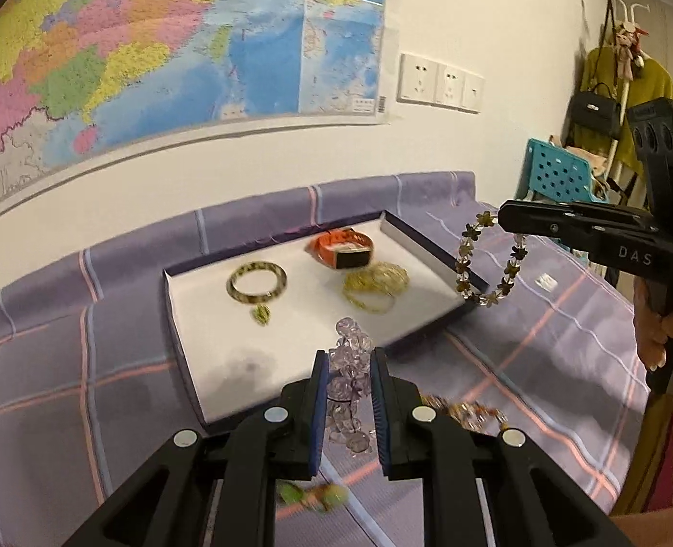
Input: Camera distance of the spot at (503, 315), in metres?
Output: About 0.294 metres.
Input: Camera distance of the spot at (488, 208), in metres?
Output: About 0.531 metres.
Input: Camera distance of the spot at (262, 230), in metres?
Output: About 0.402 metres.
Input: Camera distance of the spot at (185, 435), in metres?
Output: About 0.061 metres.
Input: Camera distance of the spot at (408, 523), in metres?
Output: About 0.136 metres.
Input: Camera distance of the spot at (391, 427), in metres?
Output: About 0.070 metres.
